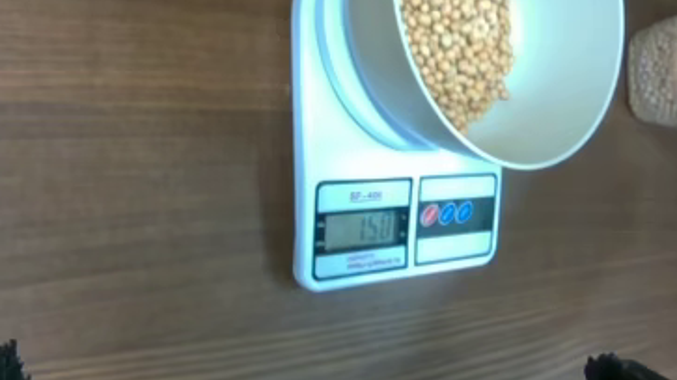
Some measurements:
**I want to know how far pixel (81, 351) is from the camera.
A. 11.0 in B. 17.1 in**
A.

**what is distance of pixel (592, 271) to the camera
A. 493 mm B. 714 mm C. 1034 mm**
A.

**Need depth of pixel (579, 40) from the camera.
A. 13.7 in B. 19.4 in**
A.

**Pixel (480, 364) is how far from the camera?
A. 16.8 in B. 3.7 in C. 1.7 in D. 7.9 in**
A.

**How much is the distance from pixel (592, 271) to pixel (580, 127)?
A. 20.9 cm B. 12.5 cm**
A.

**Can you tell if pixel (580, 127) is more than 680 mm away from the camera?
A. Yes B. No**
B.

